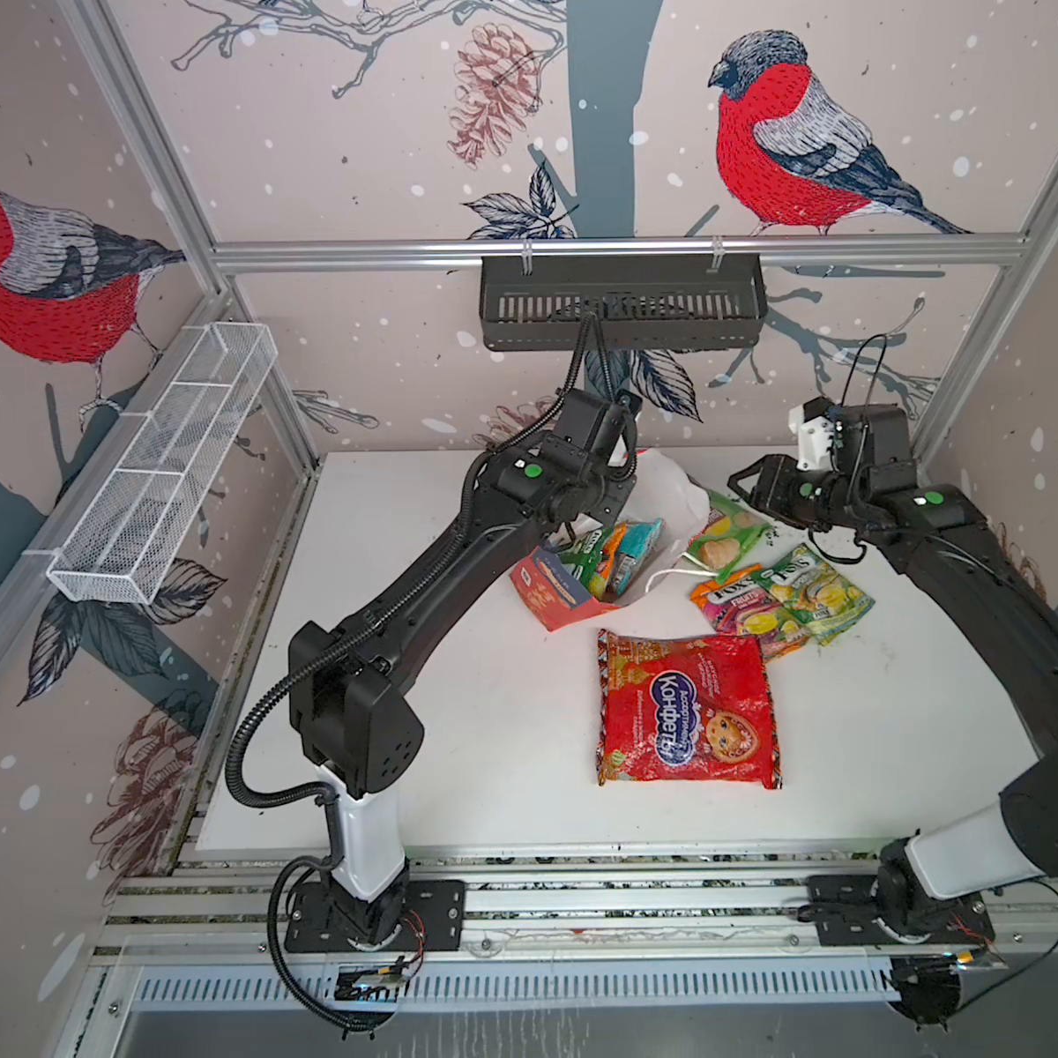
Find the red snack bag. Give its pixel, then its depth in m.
(692, 707), 0.853 m
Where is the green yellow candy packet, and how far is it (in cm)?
(812, 586), 99.0 cm
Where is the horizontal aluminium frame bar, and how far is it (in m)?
(224, 253), 0.943 m
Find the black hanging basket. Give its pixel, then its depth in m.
(630, 299), 1.078 m
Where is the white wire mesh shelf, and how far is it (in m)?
(121, 542), 0.718 m
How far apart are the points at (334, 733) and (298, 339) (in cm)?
80.2
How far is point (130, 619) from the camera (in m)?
0.814
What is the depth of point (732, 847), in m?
0.817
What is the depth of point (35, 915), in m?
0.754
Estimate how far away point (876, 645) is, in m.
0.978
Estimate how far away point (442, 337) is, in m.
1.088
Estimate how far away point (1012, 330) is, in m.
1.020
